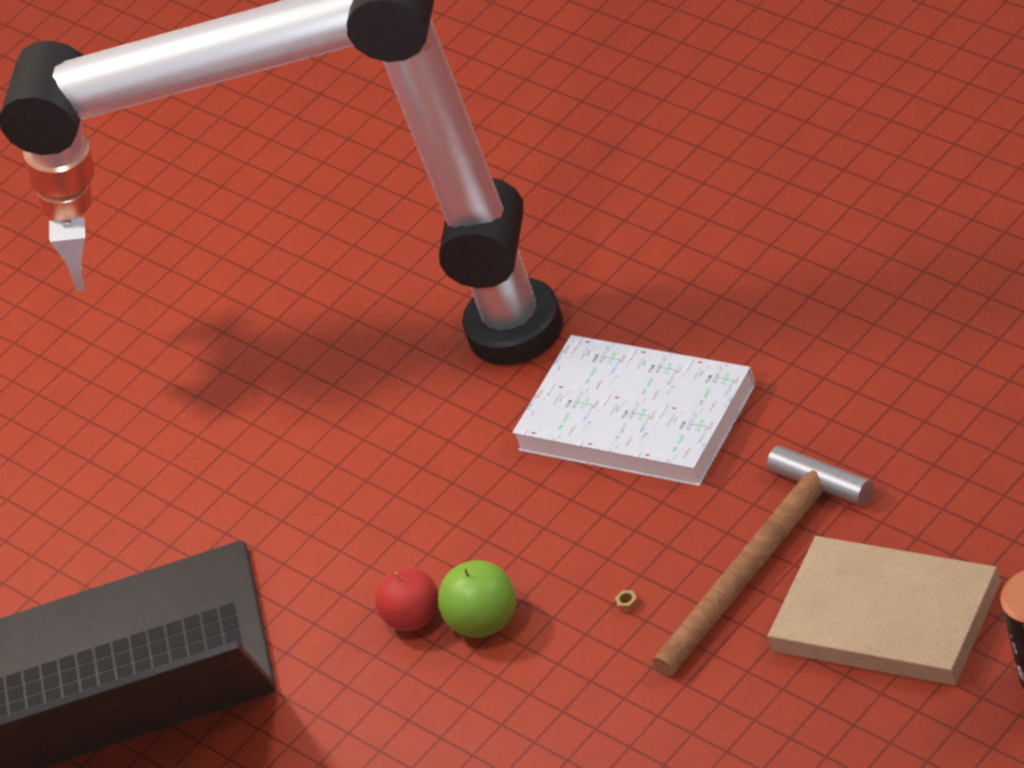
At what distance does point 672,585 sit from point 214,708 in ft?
1.534

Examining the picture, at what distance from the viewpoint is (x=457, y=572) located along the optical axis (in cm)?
358.6

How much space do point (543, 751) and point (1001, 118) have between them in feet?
3.033

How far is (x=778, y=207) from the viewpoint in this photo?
393.6cm

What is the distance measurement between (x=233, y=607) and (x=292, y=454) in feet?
0.721

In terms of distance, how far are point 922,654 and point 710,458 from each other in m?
0.372

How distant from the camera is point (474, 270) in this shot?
3781 mm

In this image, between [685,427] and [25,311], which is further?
[25,311]

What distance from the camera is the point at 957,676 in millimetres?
3425

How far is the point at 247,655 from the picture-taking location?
348.7 cm

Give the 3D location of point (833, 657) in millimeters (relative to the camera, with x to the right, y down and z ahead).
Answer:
(304, 259, 3472)

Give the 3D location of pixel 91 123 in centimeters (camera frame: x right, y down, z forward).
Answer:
(-49.6, -30.7, 432.9)

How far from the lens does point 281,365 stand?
12.983ft

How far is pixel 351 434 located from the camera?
385.7cm

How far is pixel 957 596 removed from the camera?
3.467m

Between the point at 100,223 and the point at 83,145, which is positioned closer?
the point at 83,145

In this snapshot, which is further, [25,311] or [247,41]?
[25,311]
